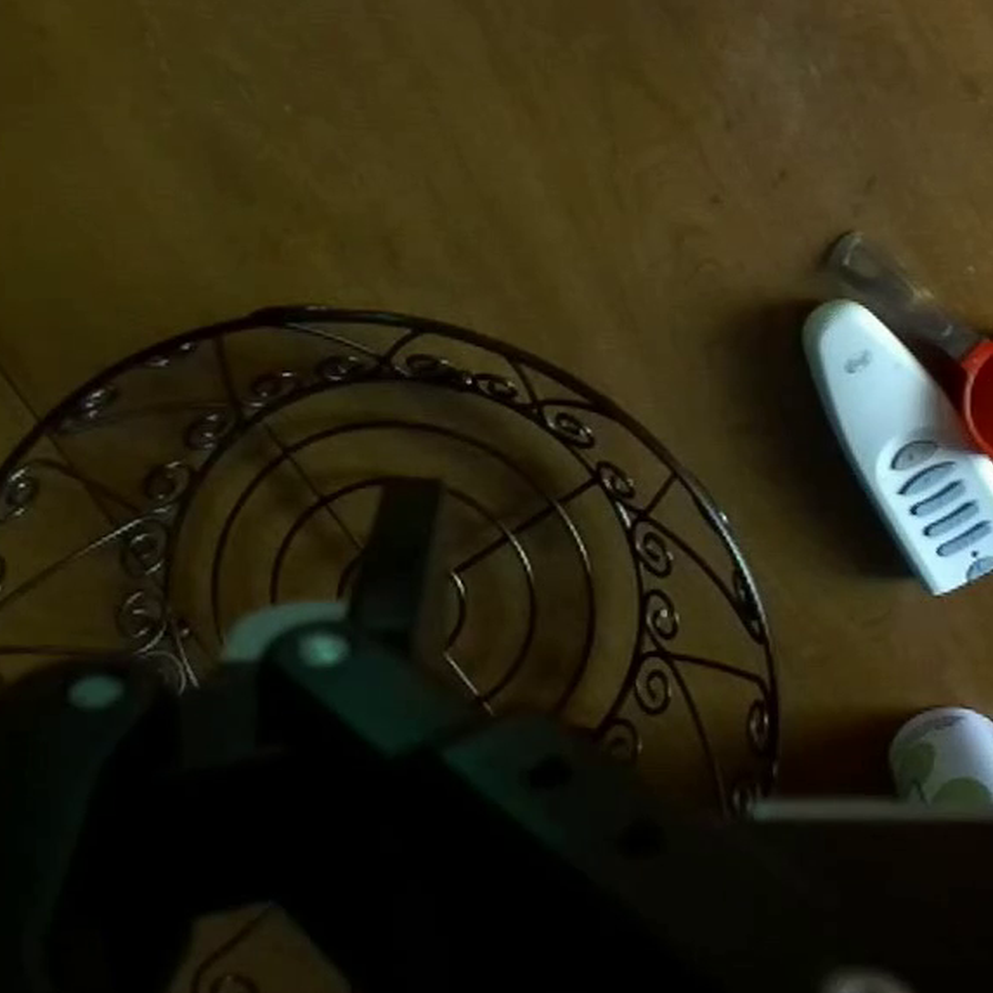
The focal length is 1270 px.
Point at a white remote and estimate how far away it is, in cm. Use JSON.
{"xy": [936, 487], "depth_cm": 51.0}
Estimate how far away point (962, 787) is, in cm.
50.8
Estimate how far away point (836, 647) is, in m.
0.559
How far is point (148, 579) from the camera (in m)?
0.555
